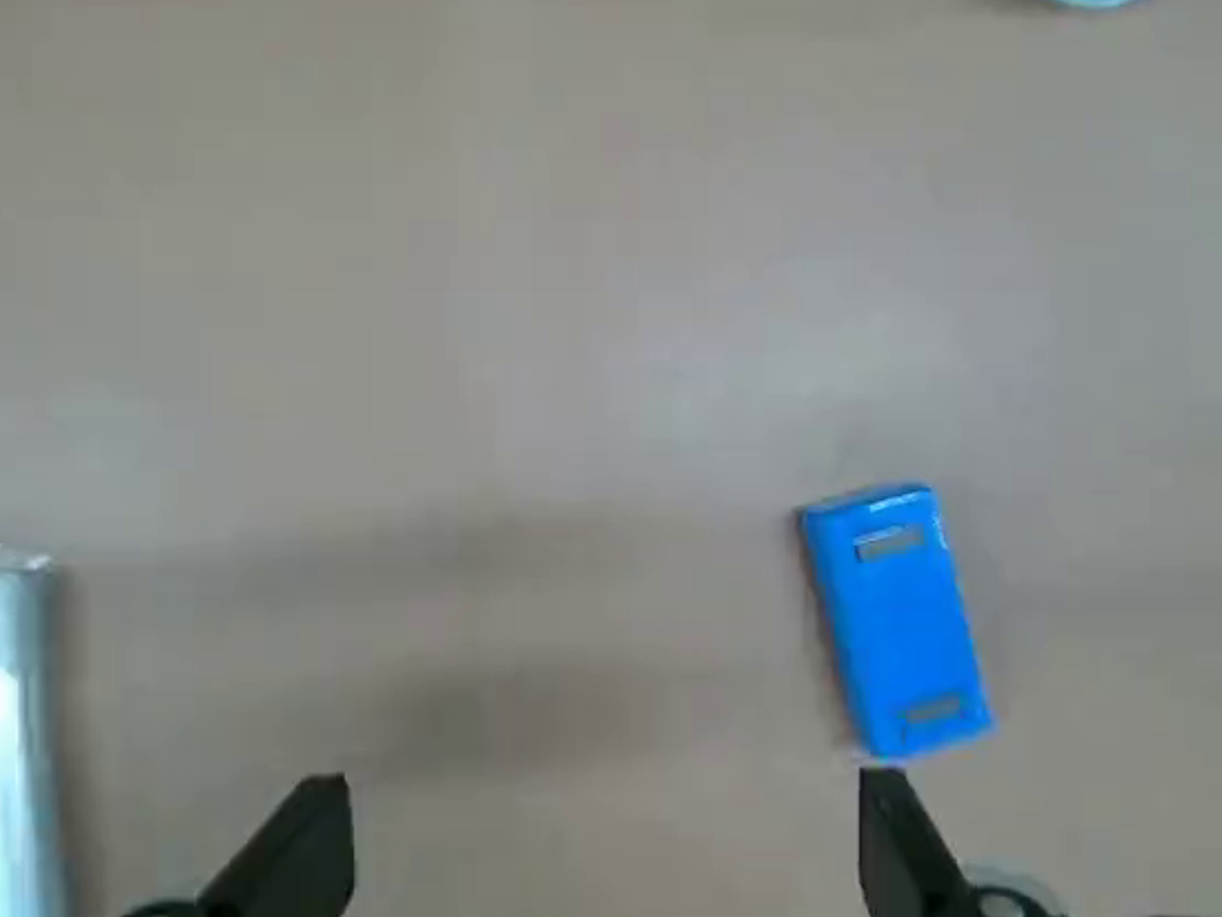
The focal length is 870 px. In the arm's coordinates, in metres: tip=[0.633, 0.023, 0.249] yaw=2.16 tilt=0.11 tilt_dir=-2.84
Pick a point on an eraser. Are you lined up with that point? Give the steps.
Eraser: pixel (895, 619)
Going straight down, the gripper lands at: (626, 587)
Offset right in the image ~ 0.114 m
Offset up in the image ~ -0.010 m
Image right, in the arm's axes = (cos(yaw), sin(yaw)) = (cos(2.16), sin(2.16)) = (-0.556, 0.831)
Image up, in the arm's axes = (-sin(yaw), cos(yaw)) = (-0.831, -0.556)
Move = offset right * image right + offset up * image up = 0.114 * (-0.556, 0.831) + (-0.010) * (-0.831, -0.556) = (-0.055, 0.100) m
Target = tip + move = (0.633, 0.023) + (-0.055, 0.100) = (0.578, 0.123) m
Length of the move = sqrt((-0.055)**2 + 0.100**2) = 0.114 m
Lined up (within 0.02 m)? 0.114 >= 0.02, so no
